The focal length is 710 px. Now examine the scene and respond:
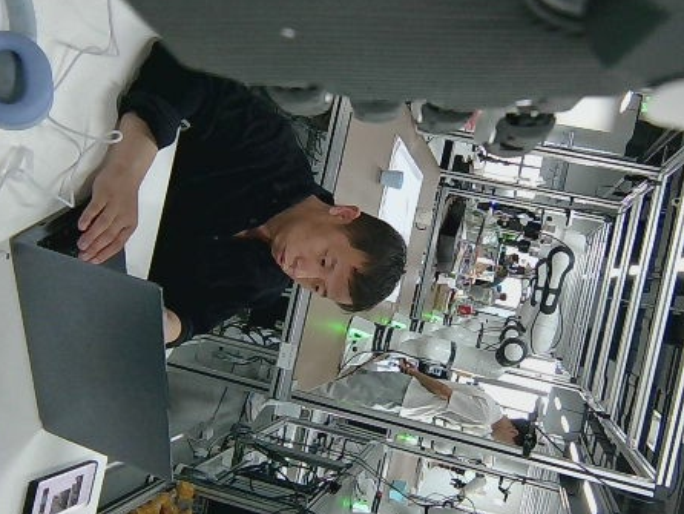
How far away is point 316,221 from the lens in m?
1.197

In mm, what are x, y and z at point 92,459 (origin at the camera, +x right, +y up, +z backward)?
(-391, -318, -1129)

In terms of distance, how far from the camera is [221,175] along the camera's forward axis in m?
1.229

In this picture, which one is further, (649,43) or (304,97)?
(304,97)

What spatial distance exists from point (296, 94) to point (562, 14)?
59mm

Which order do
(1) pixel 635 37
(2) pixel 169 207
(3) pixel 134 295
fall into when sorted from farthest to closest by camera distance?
(2) pixel 169 207
(3) pixel 134 295
(1) pixel 635 37

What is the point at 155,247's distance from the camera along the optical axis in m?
1.205

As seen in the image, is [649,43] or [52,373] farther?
[52,373]

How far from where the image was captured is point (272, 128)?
4.043 feet

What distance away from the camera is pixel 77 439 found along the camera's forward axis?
997mm

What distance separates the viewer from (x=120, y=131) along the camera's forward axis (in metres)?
1.002

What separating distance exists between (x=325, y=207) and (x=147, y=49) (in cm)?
38.2

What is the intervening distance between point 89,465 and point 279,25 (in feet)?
3.760

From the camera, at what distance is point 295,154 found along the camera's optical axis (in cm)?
127.7

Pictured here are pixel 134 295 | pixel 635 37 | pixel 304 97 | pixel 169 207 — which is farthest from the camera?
pixel 169 207

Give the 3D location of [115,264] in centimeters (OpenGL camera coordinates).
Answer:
(-32.4, -1.1, -103.6)

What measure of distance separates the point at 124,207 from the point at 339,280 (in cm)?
36.4

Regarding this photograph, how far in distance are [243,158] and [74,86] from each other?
339 millimetres

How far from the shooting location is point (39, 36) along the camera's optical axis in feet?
2.824

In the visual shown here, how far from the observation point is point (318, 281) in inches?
47.05

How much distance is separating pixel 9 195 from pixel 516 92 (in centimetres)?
89.3

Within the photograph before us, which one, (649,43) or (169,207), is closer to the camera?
(649,43)

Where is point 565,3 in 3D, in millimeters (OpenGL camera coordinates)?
(27, 31, -85)
